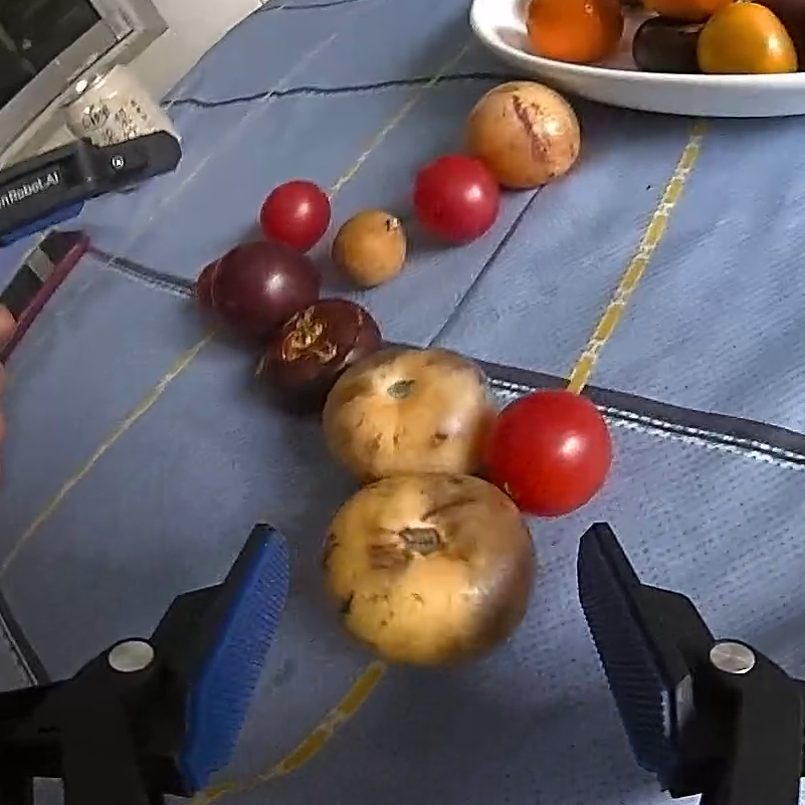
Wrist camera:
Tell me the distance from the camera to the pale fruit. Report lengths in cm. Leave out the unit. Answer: 11.6
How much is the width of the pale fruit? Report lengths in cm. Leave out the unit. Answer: 4.3
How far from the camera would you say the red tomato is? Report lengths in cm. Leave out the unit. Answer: 13.4
